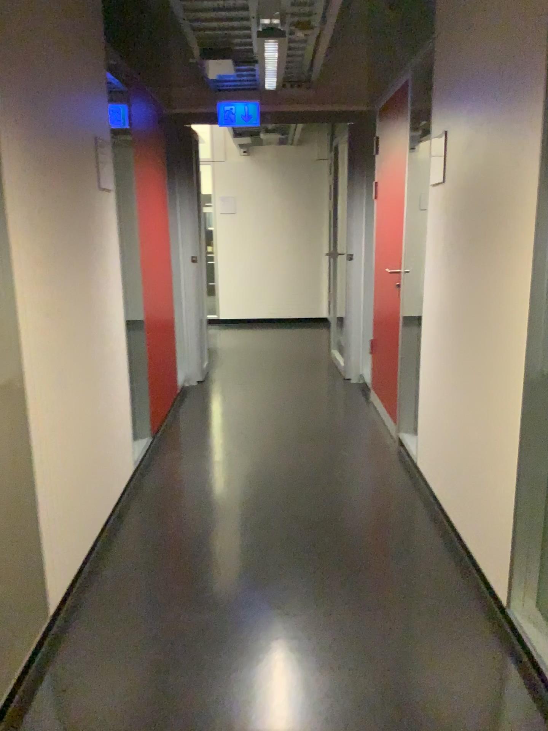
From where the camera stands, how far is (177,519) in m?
2.81

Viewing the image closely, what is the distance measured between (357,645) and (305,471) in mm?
1448

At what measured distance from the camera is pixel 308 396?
483cm

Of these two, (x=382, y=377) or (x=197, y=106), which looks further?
(x=197, y=106)

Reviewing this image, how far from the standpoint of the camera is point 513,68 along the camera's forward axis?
1808 mm

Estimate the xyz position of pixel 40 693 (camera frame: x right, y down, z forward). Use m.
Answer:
(-0.68, 0.99, 1.78)

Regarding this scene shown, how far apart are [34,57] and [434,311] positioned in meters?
1.92

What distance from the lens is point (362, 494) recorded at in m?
3.04

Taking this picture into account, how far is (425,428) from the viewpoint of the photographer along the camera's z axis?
284cm

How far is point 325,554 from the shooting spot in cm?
250

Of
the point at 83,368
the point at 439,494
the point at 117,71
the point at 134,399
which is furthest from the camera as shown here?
the point at 134,399

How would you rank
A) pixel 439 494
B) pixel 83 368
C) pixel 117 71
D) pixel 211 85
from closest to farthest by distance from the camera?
pixel 83 368
pixel 439 494
pixel 117 71
pixel 211 85

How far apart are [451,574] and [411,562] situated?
0.52 feet

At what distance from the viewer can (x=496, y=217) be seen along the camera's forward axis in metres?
1.98

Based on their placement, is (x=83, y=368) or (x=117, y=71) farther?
(x=117, y=71)

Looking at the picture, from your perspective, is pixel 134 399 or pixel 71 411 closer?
pixel 71 411

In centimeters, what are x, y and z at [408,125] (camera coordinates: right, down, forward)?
(76, -130, 339)

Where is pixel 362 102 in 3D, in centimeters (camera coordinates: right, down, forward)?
(69, -196, 467)

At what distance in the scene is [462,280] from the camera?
7.75ft

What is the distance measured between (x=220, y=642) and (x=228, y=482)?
50.5 inches

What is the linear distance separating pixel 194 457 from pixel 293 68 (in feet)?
8.30

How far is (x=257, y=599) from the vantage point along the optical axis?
2195 mm

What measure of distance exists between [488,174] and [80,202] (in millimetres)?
1520
